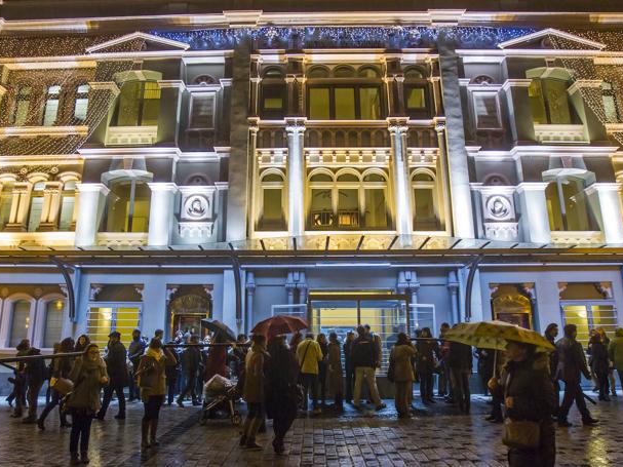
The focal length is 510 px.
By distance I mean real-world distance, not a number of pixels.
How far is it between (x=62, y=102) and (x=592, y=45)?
22.1 m

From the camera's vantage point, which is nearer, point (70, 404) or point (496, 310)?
point (70, 404)

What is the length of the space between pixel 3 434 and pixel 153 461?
4.38 m

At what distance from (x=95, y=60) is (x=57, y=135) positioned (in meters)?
3.59

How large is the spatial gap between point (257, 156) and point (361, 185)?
4309mm

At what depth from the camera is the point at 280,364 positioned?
830cm

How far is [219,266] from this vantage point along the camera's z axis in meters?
18.6

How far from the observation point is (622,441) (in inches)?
347

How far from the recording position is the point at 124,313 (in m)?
19.0

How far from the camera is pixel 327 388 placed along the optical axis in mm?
14025

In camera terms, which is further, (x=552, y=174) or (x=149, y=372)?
(x=552, y=174)

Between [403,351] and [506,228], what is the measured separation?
31.8ft

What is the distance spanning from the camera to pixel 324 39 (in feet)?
71.4

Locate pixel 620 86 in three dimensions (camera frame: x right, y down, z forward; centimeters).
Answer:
(1298, -617, 2146)

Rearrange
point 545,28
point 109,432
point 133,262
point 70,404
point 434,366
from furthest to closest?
point 545,28
point 133,262
point 434,366
point 109,432
point 70,404

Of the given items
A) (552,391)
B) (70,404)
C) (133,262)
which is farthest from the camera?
(133,262)

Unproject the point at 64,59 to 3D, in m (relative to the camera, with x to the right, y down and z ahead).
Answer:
(-10.44, -7.36, 21.48)

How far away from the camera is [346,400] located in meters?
14.6

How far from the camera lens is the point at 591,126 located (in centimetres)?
2021

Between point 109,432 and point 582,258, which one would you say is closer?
point 109,432

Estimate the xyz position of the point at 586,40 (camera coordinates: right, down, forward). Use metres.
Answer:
(11.30, -7.93, 20.99)

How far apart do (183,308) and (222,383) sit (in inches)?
320

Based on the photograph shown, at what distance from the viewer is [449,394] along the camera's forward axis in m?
14.2
